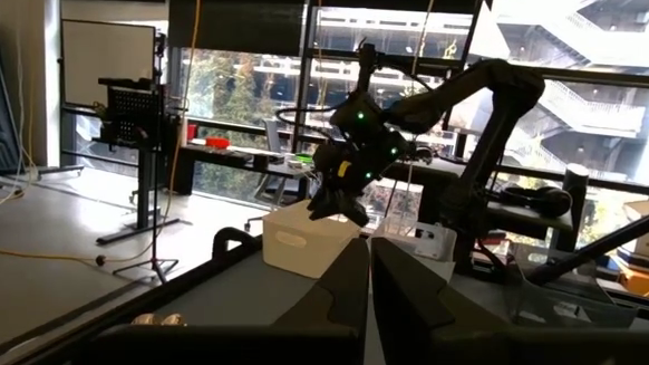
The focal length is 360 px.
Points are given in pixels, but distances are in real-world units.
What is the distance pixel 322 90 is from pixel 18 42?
3.374 meters

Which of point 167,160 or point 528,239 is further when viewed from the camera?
point 167,160

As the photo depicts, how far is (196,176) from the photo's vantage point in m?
3.888

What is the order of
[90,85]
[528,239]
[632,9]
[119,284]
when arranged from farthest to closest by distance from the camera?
[90,85] > [632,9] > [119,284] > [528,239]

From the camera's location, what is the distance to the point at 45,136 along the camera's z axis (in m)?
3.974

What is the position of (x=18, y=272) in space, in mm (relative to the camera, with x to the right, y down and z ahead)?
(-1774, 524, 2106)

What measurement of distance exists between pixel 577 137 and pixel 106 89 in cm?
362.5

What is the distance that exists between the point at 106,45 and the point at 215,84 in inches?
40.92

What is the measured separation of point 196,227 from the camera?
10.238ft

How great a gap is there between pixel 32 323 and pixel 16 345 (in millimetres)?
150

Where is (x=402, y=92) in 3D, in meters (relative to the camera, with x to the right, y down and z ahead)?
(0.657, -0.764, 3.052)

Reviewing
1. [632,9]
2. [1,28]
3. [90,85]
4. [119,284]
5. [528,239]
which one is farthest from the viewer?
[1,28]

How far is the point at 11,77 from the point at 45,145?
2.746 ft

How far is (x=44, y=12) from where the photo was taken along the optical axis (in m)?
3.834

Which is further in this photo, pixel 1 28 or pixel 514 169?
pixel 1 28

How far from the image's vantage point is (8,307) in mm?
1781

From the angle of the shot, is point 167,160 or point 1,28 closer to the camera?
point 167,160

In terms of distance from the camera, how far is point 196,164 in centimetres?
387.8

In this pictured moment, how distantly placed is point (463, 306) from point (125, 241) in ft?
10.062

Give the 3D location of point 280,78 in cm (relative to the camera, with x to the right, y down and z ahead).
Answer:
(-42.8, -101.0, 354.6)

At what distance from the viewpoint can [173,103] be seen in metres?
2.327

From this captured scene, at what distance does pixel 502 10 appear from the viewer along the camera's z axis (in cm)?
305.7

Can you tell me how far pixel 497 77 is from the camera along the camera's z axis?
640 millimetres
